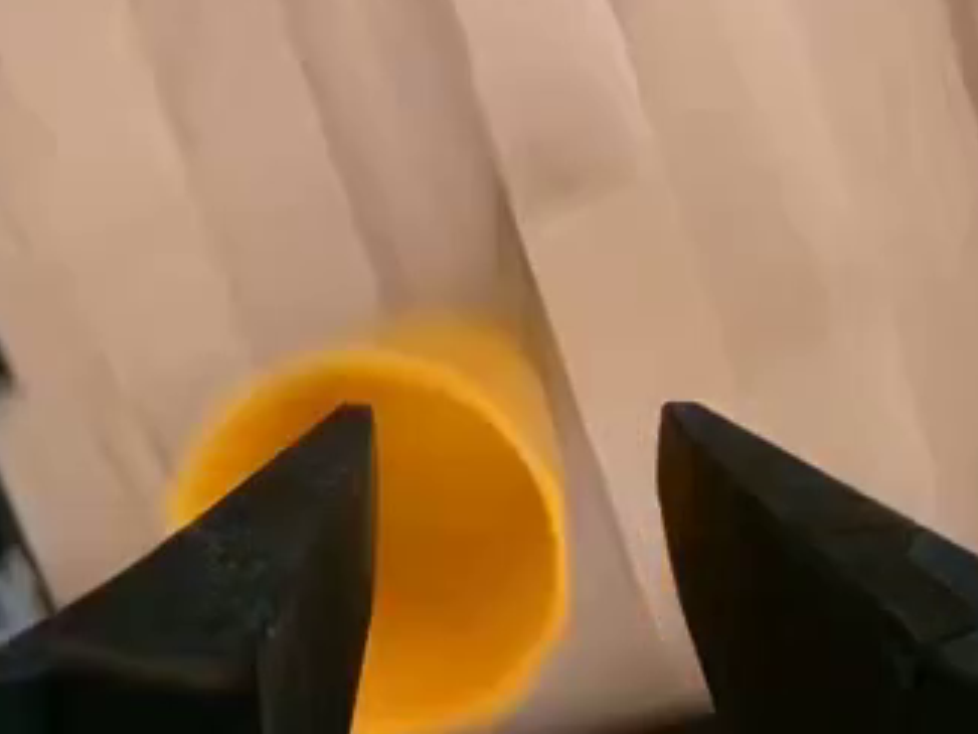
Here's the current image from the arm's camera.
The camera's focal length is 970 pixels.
From the fingertips, the distance to the yellow mug @ [460, 487] comes to 19 cm.
